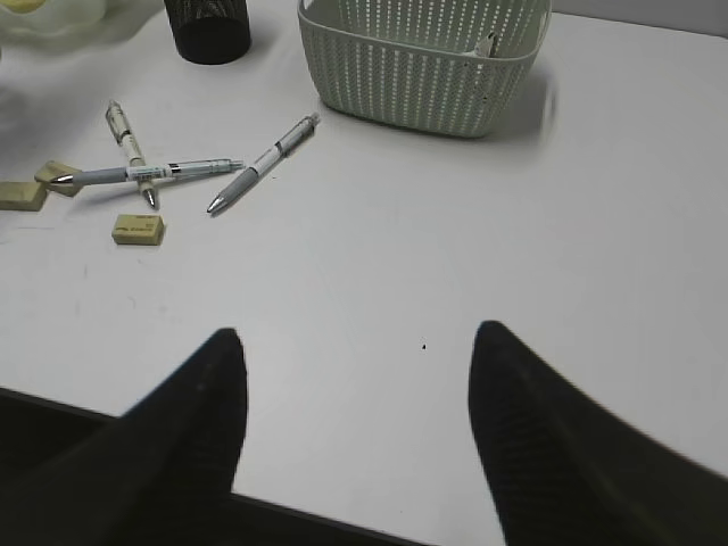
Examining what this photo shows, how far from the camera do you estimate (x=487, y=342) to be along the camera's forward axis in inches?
4.26

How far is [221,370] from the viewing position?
0.327 feet

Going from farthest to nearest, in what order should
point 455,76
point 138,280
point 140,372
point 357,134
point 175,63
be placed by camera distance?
point 175,63
point 357,134
point 455,76
point 138,280
point 140,372

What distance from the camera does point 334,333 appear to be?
379mm

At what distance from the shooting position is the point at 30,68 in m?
0.556

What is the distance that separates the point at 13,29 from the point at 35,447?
18.36 inches

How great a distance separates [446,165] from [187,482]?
0.426 meters

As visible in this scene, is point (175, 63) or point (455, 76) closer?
point (455, 76)

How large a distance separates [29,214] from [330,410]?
0.287 metres

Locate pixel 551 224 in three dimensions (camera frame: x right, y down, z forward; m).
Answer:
(0.147, -0.021, 0.444)

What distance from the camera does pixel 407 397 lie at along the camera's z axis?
35.2 cm

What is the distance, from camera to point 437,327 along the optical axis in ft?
1.258

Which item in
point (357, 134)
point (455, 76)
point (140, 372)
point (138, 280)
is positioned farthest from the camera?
point (357, 134)

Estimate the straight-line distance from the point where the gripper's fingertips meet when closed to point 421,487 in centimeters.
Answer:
22.9

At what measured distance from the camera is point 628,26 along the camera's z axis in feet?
2.052

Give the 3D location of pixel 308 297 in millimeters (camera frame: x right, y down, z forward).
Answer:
(-41, 33, 396)

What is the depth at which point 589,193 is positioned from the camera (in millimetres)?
466

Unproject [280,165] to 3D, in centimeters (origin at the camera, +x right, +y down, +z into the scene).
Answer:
(-7.3, -7.4, 47.9)

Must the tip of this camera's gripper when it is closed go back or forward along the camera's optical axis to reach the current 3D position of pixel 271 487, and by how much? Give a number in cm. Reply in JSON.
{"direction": "forward", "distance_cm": 19.8}

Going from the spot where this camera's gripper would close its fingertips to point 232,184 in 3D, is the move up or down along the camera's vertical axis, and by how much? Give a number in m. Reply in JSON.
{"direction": "up", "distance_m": 0.079}

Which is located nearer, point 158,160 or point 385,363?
point 385,363

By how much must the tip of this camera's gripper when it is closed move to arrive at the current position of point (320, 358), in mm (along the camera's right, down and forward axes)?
(-29, 45, 246)

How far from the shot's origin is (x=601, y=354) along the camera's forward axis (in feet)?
1.226

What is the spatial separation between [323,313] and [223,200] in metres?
0.130

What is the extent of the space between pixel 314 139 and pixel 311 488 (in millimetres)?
298

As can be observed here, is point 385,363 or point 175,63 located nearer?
point 385,363

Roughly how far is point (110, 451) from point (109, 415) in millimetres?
305
